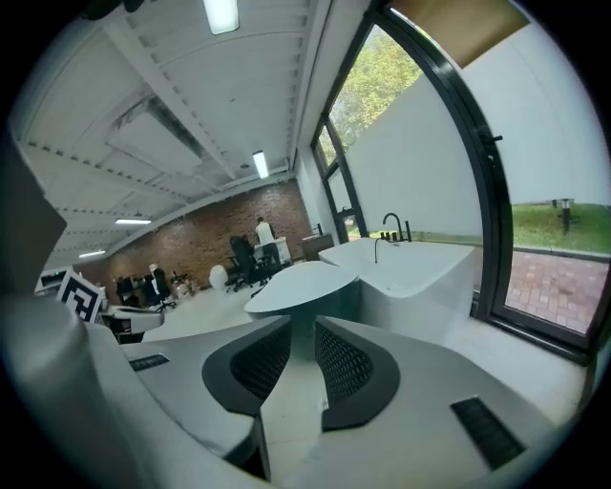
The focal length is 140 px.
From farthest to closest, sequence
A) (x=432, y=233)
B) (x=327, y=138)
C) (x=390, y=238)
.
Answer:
(x=327, y=138), (x=390, y=238), (x=432, y=233)

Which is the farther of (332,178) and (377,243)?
(332,178)

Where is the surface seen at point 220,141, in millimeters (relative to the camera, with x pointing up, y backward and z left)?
(2356, -2676, 1956)

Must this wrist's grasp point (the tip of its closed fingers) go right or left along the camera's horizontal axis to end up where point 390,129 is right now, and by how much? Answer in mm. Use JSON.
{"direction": "right", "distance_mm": 971}

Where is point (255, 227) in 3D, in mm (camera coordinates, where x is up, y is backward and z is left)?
(594, -5315, 1860)

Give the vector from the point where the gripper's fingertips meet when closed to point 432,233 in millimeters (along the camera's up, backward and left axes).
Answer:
(155, -1094, -1322)

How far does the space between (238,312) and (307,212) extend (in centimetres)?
400.1

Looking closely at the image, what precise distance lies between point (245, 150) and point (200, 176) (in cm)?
145.6

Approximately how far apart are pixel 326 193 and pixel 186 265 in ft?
20.257

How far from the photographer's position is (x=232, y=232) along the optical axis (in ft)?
17.202

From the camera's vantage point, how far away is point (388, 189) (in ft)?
5.485

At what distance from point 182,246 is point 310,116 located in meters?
6.465

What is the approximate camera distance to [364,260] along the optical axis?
2040mm

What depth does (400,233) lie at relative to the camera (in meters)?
1.529

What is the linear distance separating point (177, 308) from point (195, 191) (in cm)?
423.4

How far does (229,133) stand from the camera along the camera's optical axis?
252.6 centimetres

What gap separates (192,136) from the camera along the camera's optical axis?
2.076 m

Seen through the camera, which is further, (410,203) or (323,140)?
(323,140)

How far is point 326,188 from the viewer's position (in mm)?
3595

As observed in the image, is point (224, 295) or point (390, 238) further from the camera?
point (224, 295)

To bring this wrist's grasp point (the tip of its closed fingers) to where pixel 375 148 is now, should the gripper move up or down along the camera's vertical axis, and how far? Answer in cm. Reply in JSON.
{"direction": "up", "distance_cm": 129.9}

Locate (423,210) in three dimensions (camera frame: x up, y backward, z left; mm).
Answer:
(343, -1248, -1239)

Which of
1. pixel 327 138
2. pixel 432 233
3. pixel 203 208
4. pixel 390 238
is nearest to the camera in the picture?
pixel 432 233

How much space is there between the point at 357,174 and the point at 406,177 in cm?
102.5

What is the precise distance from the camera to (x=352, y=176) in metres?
2.376

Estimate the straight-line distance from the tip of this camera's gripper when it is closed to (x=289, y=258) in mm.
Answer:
4725

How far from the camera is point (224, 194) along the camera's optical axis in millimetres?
5030
